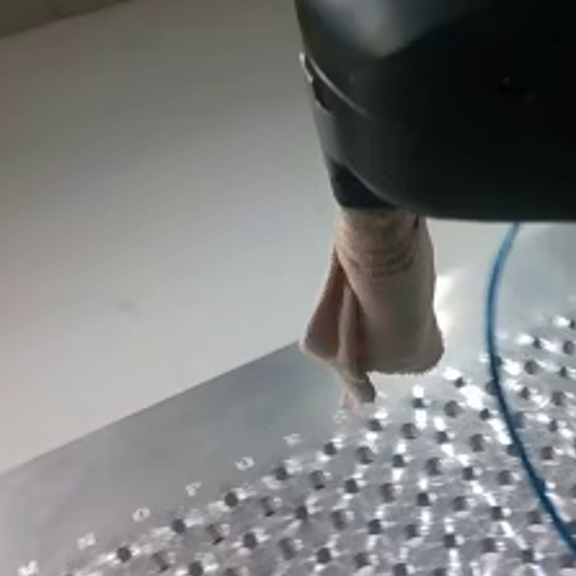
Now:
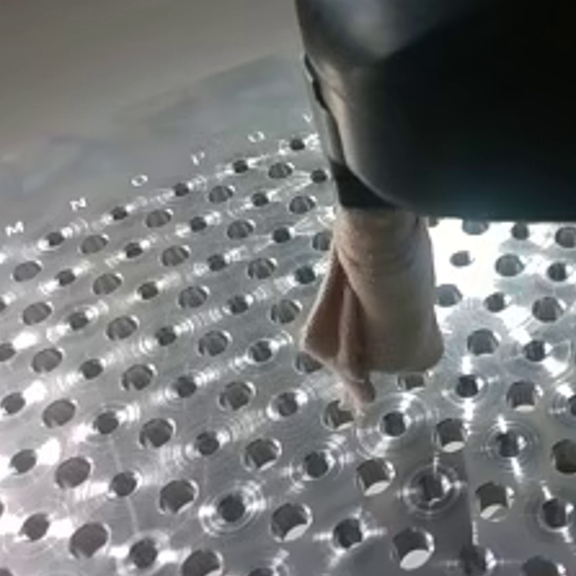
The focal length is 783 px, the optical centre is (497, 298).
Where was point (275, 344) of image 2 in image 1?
out of view
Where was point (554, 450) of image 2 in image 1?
out of view
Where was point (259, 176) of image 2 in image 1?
[246, 511]
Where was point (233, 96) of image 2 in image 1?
[220, 410]
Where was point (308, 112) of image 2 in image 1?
[289, 432]
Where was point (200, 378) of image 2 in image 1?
out of view
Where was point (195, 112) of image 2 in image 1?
[185, 428]
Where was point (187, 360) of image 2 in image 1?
out of view
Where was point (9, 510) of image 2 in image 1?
out of view
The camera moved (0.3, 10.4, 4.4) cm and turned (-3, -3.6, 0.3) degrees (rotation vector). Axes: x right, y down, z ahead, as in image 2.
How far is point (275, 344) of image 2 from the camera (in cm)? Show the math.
In image 1: out of view, so can't triangulate
Estimated depth ≈ 20.8 cm
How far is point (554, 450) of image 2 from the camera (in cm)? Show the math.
In image 1: out of view, so can't triangulate
Estimated depth ≈ 17.9 cm
